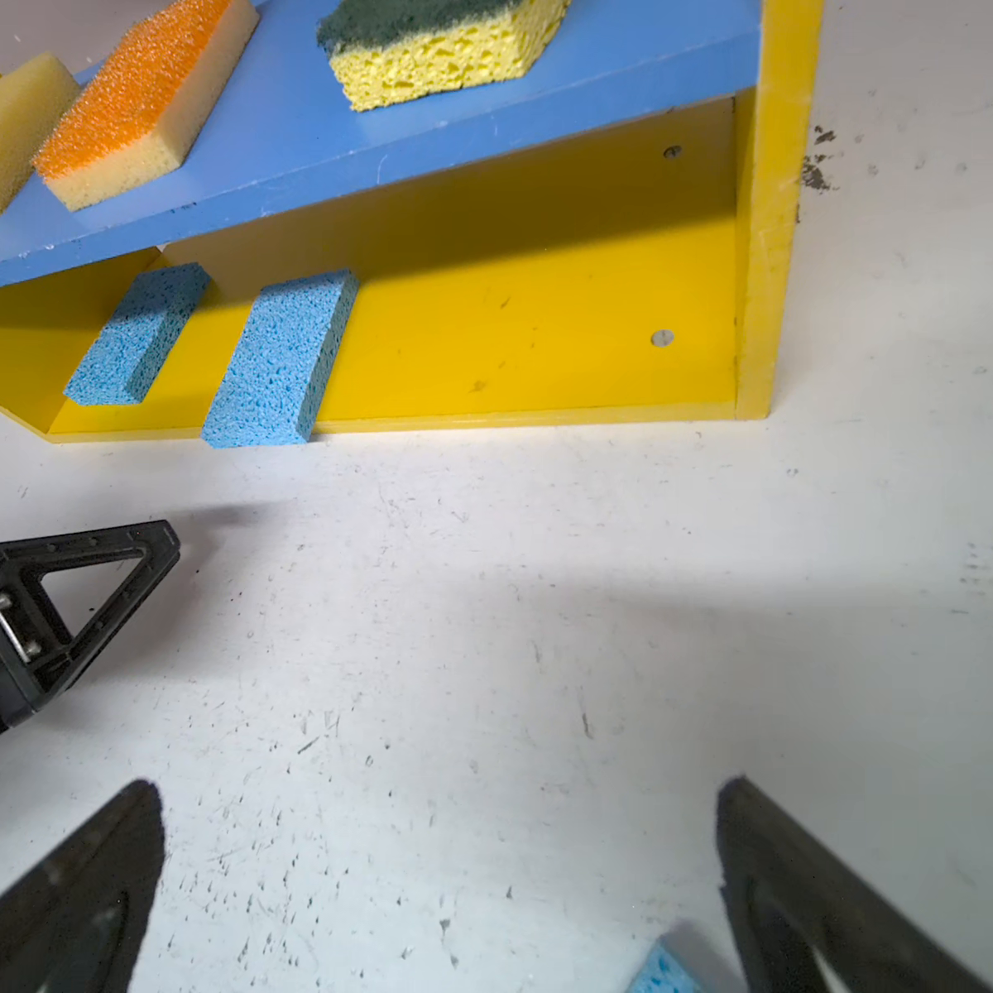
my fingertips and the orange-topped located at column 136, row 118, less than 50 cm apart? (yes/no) yes
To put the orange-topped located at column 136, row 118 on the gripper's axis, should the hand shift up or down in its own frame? up
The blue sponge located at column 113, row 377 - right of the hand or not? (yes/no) no
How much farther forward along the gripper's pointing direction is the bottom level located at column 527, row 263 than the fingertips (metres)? approx. 0.277 m
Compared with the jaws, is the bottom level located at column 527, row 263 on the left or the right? right
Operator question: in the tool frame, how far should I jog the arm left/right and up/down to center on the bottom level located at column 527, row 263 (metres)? right by 0.048 m, up by 0.054 m
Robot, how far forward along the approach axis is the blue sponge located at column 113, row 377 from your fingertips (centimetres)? approx. 33.9 cm
